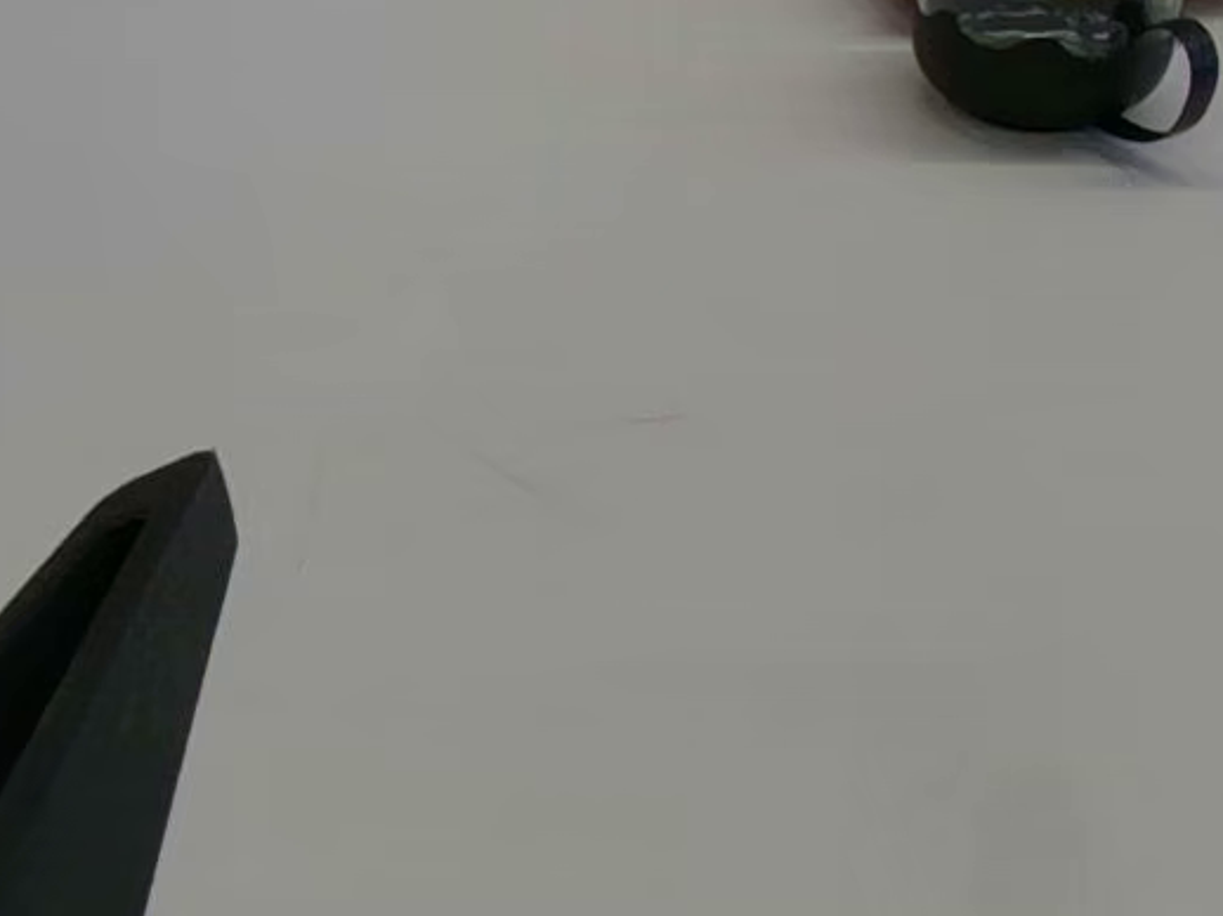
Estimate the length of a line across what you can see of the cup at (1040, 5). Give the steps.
Actual size ≈ 7.1 cm
Edge pixels: (918, 1), (1180, 11)
Size in the image = √((1180 − 918)² + (11 − 1)²) = 262 px
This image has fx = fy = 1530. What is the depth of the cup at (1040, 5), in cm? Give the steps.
Depth = focal length × actual size / size in the image = 1530 × 7.1 / 262 = 41.5 cm
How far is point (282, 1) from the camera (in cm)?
51.3
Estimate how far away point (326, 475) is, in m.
0.32
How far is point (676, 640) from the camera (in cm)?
28.1
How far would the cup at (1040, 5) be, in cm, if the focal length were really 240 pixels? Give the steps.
Depth = focal length × actual size / size in the image = 240 × 7.1 / 262 = 6.5 cm
